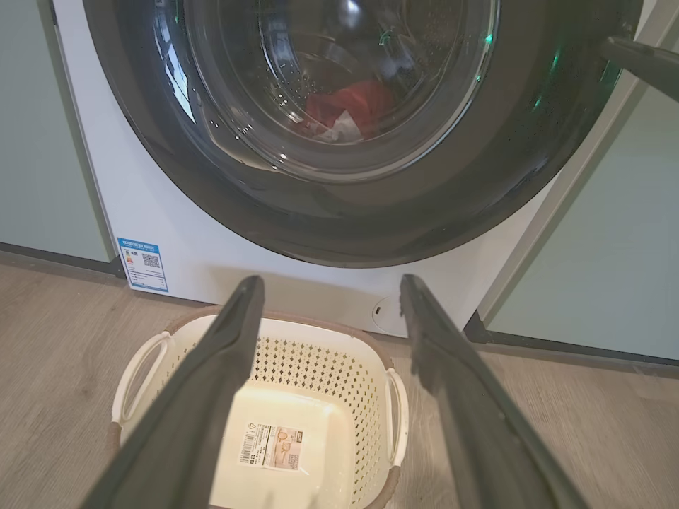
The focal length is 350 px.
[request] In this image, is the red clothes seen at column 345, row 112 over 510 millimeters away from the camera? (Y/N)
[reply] N
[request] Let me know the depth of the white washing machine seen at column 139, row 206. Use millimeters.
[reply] 503 millimeters
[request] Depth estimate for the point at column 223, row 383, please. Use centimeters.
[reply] 7.7 centimeters
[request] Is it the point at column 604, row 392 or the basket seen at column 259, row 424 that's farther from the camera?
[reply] the point at column 604, row 392
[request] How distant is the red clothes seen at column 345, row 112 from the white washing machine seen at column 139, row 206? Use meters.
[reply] 0.327 meters
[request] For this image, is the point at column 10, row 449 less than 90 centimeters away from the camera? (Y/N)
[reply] Y
